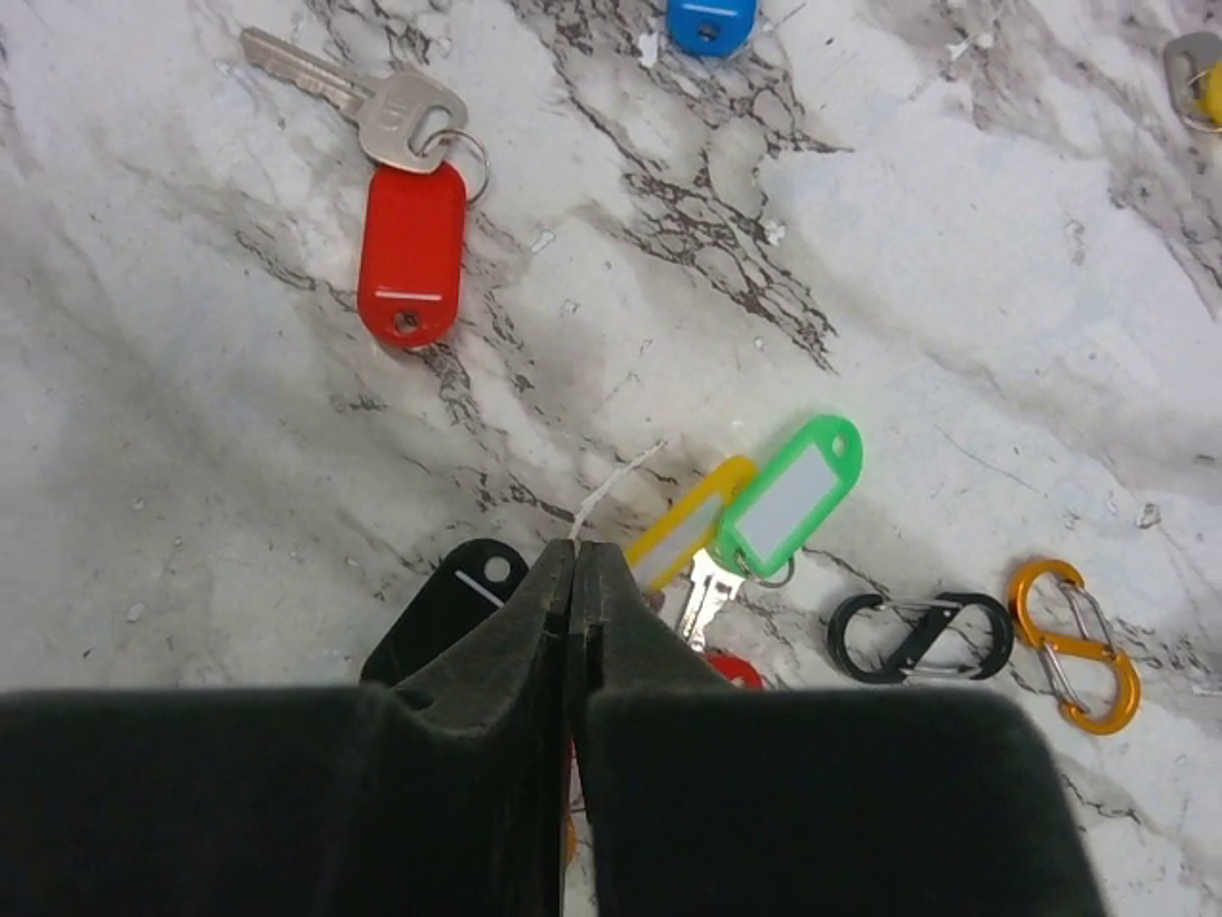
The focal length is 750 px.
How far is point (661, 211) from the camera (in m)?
0.187
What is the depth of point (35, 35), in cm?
16.4
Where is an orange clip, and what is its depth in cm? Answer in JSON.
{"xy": [1051, 644], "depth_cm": 19.3}
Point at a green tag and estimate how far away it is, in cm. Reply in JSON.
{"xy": [795, 491], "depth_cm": 18.4}
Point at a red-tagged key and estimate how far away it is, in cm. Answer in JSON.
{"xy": [409, 281], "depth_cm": 16.6}
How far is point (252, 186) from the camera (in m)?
0.170
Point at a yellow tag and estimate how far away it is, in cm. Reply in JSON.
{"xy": [684, 530], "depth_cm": 18.3}
